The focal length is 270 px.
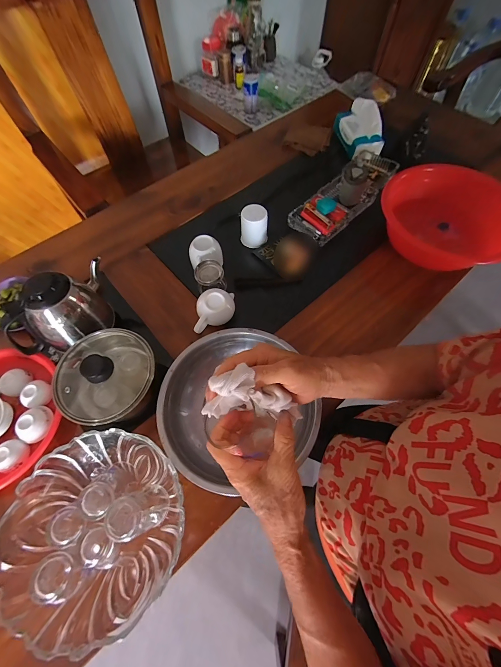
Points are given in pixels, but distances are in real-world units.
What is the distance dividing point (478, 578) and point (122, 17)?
1.921 meters

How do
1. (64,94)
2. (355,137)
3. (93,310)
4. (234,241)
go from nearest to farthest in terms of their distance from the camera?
1. (93,310)
2. (234,241)
3. (355,137)
4. (64,94)

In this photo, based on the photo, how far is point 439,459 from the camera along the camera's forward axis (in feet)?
0.813

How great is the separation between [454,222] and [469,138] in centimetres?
56.4

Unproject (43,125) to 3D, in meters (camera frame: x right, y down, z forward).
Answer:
(-0.883, -0.888, 1.158)

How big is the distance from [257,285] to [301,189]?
1.274 feet

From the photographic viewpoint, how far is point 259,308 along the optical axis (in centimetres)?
60.3

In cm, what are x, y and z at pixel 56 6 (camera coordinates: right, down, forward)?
(-62.0, -104.3, 86.7)

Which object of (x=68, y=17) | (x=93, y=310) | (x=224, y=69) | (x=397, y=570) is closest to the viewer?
(x=397, y=570)

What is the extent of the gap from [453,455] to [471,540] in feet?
0.198

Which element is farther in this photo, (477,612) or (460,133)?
(460,133)

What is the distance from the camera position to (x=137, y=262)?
66.0cm

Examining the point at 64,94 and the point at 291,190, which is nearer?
the point at 291,190

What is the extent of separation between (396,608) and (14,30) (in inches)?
69.09

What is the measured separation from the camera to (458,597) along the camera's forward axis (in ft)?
0.633

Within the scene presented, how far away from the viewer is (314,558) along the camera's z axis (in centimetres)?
24.1

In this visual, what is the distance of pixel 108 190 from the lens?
1.269 metres

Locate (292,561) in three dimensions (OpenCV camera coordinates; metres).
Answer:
(0.036, 0.196, 0.233)

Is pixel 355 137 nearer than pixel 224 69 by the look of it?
Yes

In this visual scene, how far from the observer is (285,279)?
0.644m

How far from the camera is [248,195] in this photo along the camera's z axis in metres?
0.775

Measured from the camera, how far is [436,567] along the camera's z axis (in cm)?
21.7

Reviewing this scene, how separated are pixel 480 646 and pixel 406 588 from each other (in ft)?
0.176
